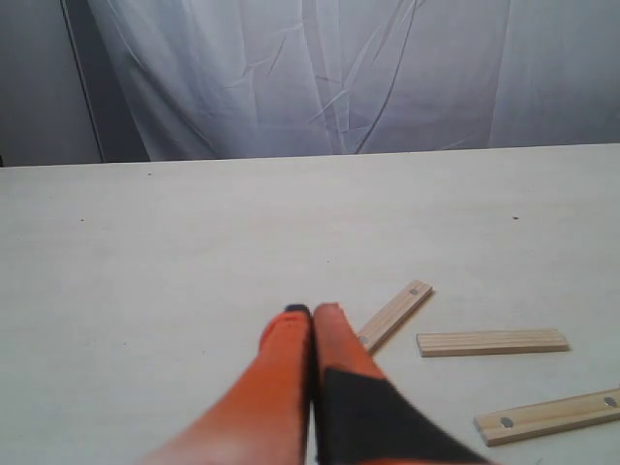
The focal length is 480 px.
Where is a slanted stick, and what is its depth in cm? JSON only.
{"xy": [395, 315], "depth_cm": 40.5}
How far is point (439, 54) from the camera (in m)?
0.781
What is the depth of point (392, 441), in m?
0.064
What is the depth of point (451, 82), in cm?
80.7
